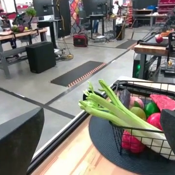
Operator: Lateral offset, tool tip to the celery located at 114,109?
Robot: 4.7 cm right
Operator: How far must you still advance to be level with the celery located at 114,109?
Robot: 25.4 cm
